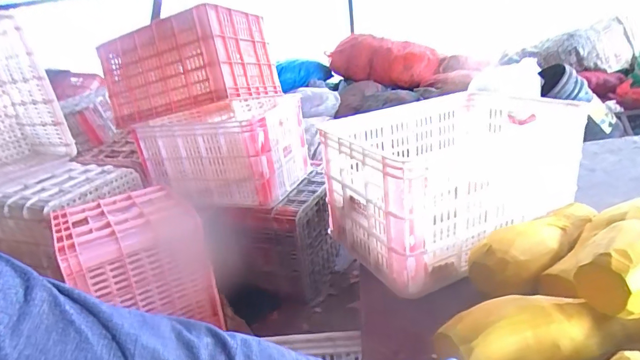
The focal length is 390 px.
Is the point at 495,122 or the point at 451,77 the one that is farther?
the point at 451,77

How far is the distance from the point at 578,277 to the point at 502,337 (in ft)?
0.430

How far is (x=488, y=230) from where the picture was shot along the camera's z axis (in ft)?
2.576

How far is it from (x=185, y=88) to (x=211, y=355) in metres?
1.053

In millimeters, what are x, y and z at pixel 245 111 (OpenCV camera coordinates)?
(-240, -219, 1262)

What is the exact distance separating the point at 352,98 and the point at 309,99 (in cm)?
25.6

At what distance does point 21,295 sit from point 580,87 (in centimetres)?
216.6

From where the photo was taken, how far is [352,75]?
95.61 inches

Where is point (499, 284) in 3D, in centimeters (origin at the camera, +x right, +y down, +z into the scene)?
(31.8, 18.4, 69.6)

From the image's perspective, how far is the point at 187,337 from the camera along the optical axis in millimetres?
284

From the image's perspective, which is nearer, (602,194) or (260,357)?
(260,357)

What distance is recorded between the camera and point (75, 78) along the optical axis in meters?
2.306

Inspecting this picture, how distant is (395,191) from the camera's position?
689 mm

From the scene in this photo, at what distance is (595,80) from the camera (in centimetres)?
233.9

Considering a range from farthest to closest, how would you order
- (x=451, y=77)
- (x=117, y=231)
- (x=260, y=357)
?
(x=451, y=77) > (x=117, y=231) > (x=260, y=357)

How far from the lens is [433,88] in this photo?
2.234 meters

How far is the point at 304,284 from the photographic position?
4.303 ft

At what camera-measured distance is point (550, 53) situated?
7.904ft

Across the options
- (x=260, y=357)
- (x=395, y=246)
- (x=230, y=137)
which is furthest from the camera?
(x=230, y=137)

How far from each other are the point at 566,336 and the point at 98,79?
250.0 cm

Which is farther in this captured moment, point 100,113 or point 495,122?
point 100,113

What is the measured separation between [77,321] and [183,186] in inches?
44.88

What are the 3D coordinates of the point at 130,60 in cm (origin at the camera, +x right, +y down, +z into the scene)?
(-60.3, -38.0, 124.9)
